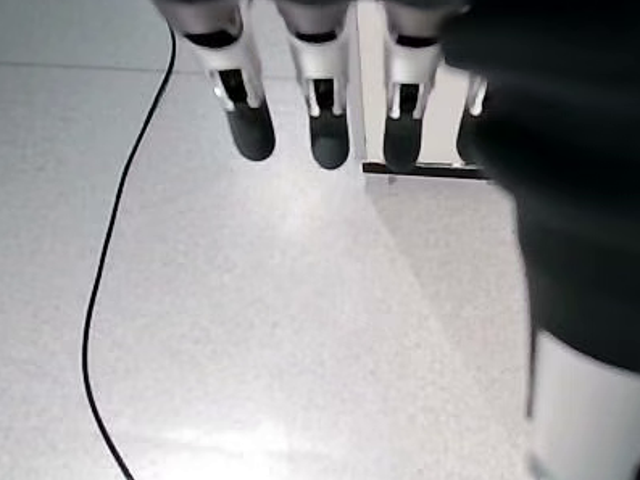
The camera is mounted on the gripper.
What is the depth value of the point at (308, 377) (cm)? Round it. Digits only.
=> 54
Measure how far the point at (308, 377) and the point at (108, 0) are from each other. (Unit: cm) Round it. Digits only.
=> 71
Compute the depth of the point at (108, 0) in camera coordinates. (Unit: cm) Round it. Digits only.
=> 90
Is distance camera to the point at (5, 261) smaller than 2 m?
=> yes
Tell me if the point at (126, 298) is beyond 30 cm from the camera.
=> yes
